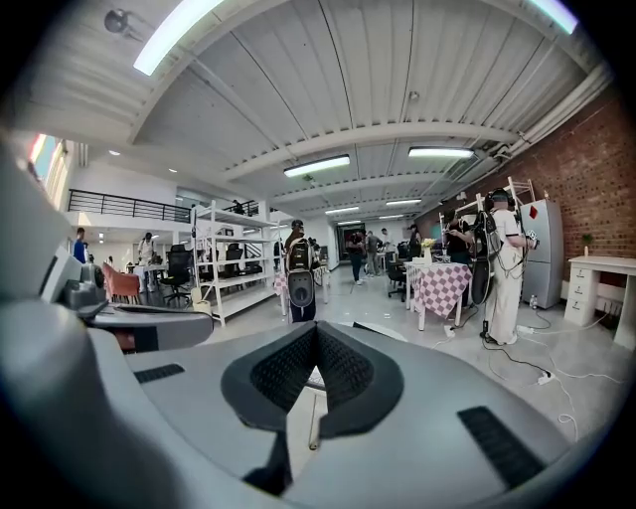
[INFO] pixel (353, 304) range from camera: 9.2 feet.
[INFO] pixel (374, 173) range from camera: 11.6 feet.
[INFO] pixel (300, 143) range from camera: 7.2 feet.
